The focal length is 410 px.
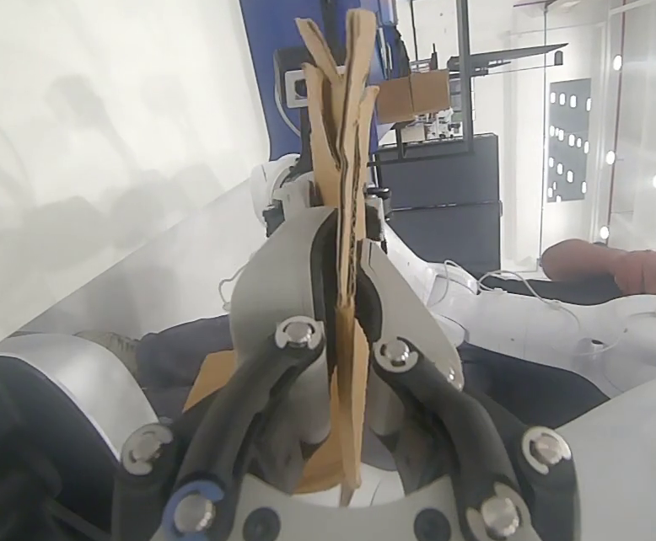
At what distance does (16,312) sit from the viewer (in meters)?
0.28

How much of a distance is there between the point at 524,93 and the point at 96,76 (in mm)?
6859

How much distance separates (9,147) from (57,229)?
0.219 feet

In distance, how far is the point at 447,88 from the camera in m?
0.85

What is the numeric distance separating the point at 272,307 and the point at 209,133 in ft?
1.58

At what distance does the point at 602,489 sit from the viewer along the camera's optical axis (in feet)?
1.02

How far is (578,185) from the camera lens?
6.31 meters

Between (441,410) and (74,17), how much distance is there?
425mm

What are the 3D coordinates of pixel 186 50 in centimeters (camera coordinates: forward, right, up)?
(48.6, -17.4, 27.0)

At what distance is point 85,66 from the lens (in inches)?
13.59

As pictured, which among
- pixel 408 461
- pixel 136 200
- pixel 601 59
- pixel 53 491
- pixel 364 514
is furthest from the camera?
pixel 601 59

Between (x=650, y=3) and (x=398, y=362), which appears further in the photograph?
(x=650, y=3)

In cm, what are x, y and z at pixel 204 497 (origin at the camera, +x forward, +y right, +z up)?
(6.4, -1.9, -3.5)

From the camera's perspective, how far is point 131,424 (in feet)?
2.57

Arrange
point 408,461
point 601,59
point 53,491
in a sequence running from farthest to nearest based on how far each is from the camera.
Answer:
point 601,59 → point 53,491 → point 408,461

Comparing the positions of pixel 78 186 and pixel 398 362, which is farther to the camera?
pixel 78 186

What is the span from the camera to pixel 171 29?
45.7 cm

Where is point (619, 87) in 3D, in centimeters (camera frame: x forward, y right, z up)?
(592.2, 467.1, 293.3)

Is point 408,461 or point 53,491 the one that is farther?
point 53,491

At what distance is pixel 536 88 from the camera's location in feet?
19.11

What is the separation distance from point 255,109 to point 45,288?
0.46 meters

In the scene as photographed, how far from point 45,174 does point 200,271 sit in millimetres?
1333

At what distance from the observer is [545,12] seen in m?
6.09
